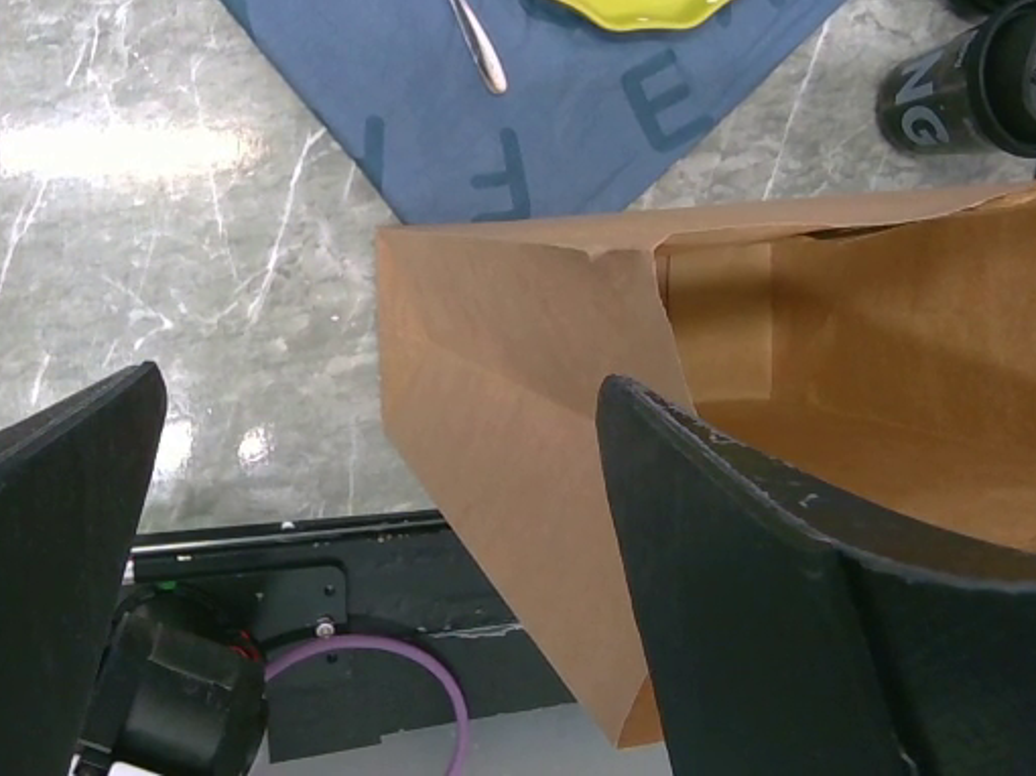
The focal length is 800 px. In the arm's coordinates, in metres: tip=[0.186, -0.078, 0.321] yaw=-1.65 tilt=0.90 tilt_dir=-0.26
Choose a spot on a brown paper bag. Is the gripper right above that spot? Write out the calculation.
Brown paper bag: at (829, 328)
Spot straight below the gripper: (279, 321)
Gap right in the picture ≈ 0.305 m
Gap up in the picture ≈ 0.000 m
Picture right, in the arm's axes = (cos(yaw), sin(yaw)) = (cos(-1.65), sin(-1.65)) = (-0.079, -0.997)
Picture up, in the arm's axes = (-sin(yaw), cos(yaw)) = (0.997, -0.079)
Move = gap right × picture right + gap up × picture up = 0.305 × (-0.079, -0.997) + 0.000 × (0.997, -0.079) = (-0.024, -0.304) m
Target = tip + move = (0.186, -0.078) + (-0.024, -0.304) = (0.162, -0.382) m
Length of the move = √((-0.024)² + (-0.304)²) = 0.305 m
Lined up (within 0.02 m)? 0.305 ≥ 0.02, so no
